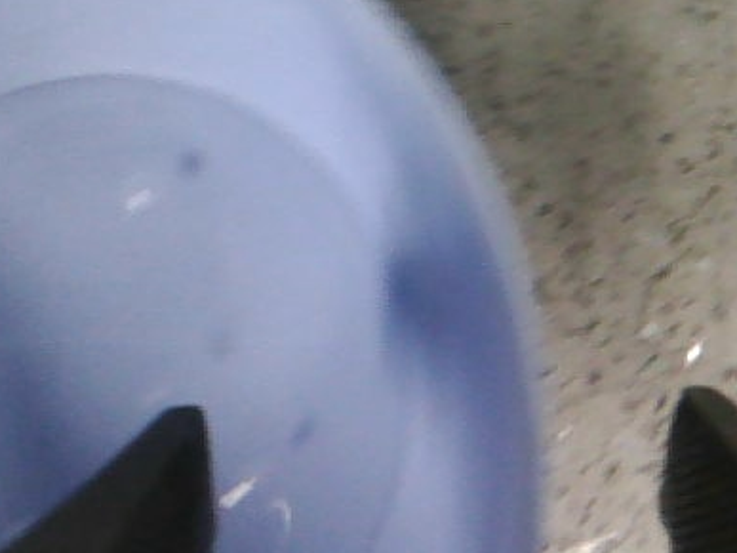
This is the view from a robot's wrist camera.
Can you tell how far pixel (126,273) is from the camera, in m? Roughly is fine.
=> 0.17 m
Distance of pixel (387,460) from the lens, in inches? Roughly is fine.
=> 6 in
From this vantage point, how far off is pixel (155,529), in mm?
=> 95 mm
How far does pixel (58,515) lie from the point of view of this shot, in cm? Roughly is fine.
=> 9 cm
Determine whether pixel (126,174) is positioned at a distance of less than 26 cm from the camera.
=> yes
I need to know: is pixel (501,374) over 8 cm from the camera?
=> yes
